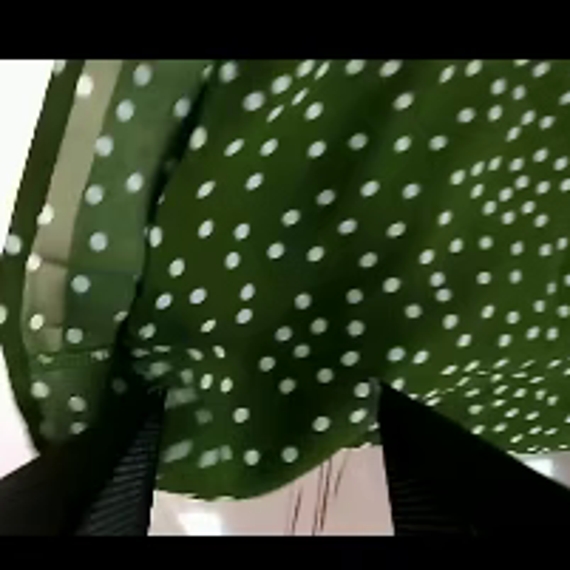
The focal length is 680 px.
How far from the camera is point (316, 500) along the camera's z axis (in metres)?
0.283

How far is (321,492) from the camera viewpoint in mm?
284

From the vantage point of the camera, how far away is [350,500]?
294 millimetres

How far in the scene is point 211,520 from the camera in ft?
0.840

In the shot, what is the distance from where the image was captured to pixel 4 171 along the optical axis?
17.9 centimetres
